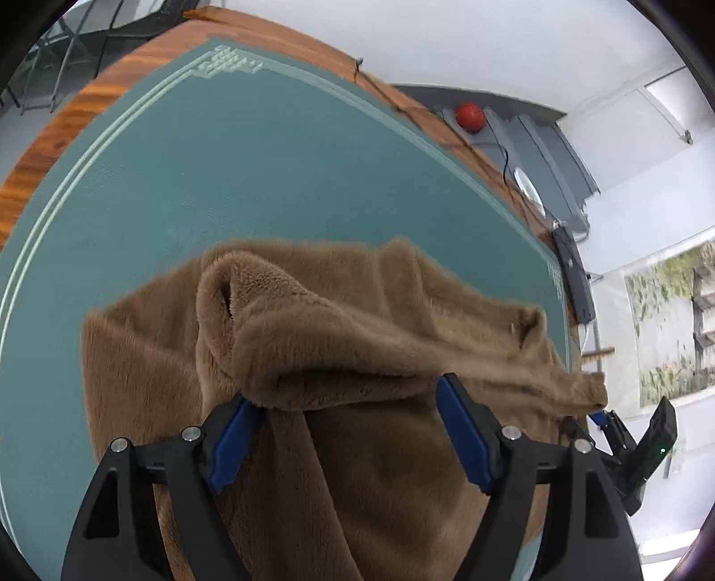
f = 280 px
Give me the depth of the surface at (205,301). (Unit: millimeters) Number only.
98
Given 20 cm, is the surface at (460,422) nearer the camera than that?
yes
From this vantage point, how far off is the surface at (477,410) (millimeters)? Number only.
84
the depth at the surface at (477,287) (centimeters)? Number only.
27.9
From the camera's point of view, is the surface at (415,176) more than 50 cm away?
no
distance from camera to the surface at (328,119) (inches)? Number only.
9.4
